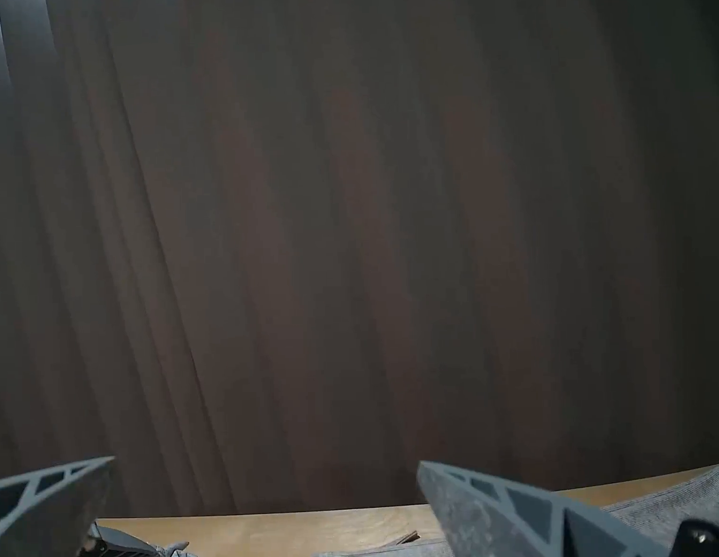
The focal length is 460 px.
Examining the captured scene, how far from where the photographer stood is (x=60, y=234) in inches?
44.38

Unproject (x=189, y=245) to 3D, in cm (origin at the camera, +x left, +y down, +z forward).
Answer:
(39.7, -8.7, 106.5)

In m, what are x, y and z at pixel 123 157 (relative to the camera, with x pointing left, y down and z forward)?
(0.574, -0.313, 1.077)

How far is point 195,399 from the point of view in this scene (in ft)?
3.599

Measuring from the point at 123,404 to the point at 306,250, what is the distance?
2.216ft

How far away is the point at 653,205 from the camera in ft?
2.825

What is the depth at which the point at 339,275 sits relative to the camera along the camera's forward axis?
0.999m

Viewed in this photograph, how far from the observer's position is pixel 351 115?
3.150ft

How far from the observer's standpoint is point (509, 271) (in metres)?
0.925

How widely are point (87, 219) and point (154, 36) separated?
484 mm

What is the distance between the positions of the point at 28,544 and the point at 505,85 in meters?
0.980

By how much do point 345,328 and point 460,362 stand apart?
24.8 centimetres

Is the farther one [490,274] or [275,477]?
[275,477]

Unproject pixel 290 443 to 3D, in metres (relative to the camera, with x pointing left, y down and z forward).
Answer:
(0.154, 0.392, 1.059)

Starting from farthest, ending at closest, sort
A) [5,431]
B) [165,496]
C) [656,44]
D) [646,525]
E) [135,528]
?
[5,431], [165,496], [656,44], [135,528], [646,525]

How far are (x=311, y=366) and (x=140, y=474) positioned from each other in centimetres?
62.7

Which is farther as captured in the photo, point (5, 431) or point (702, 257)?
point (5, 431)

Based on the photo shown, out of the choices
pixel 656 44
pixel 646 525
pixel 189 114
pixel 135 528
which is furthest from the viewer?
pixel 189 114

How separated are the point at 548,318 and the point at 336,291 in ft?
1.374

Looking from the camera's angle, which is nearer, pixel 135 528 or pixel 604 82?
pixel 135 528

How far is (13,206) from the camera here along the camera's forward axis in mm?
1153

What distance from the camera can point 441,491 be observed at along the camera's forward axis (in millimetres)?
101

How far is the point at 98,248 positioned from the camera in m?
1.108
